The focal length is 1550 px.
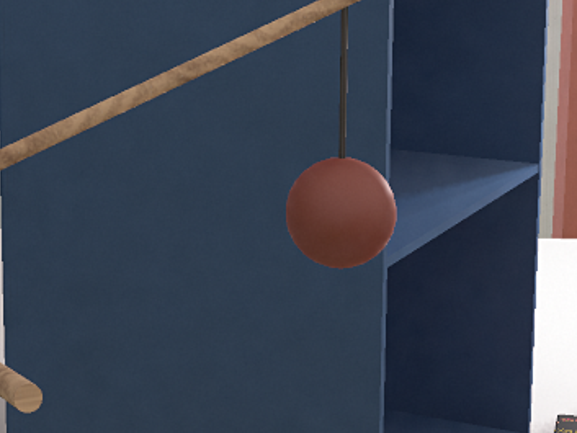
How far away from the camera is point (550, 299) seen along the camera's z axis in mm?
1410

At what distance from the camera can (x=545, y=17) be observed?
1.006 m

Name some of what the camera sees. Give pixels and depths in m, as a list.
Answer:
- ball (340, 213): 0.625 m

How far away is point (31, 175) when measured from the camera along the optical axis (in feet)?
2.856

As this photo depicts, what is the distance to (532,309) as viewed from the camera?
1053mm

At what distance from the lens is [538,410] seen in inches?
44.68
